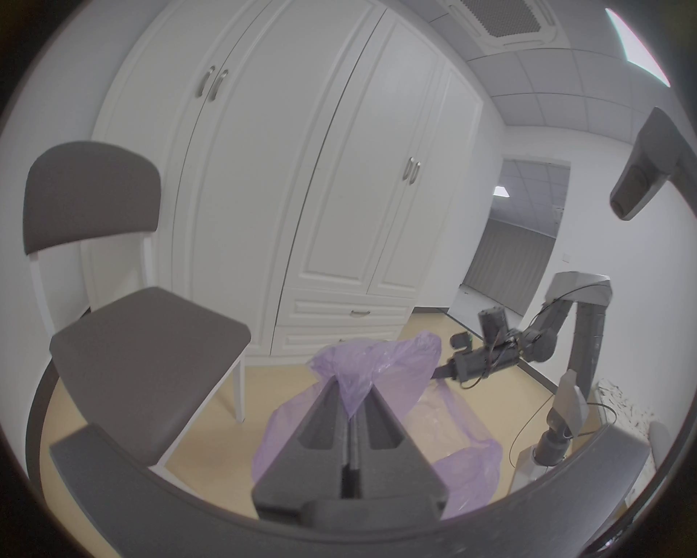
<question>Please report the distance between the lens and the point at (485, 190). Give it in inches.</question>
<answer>approx. 76 in</answer>
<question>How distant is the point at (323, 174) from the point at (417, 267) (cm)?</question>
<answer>approx. 68 cm</answer>
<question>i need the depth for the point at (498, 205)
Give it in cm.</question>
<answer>approx. 420 cm</answer>
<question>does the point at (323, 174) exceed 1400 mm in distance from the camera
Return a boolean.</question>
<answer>false</answer>
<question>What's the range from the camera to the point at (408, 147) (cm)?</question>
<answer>approx. 67 cm</answer>
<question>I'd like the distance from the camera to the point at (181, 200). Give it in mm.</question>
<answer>approx. 416 mm</answer>
